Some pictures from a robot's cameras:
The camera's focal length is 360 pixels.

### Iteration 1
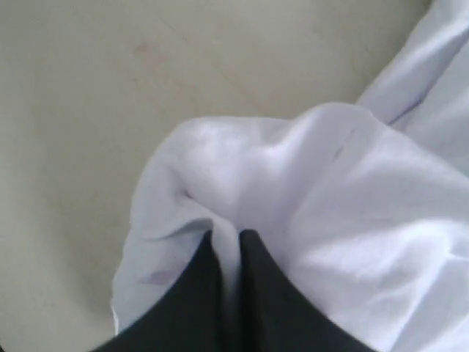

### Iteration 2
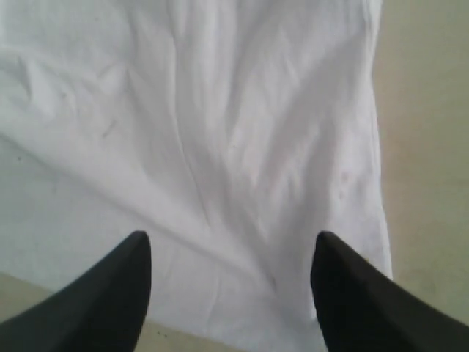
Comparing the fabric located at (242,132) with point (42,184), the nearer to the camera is the fabric located at (242,132).
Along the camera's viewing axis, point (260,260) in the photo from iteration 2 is 9.3 inches out.
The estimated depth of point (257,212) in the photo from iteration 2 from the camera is 9.2 inches.
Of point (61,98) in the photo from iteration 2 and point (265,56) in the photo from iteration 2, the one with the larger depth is point (61,98) in the photo from iteration 2.
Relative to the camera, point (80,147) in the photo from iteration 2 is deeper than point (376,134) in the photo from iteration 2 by 3.6 inches.
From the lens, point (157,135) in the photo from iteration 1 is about 9.8 inches away.
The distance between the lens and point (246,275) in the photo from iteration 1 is 3.6 inches.
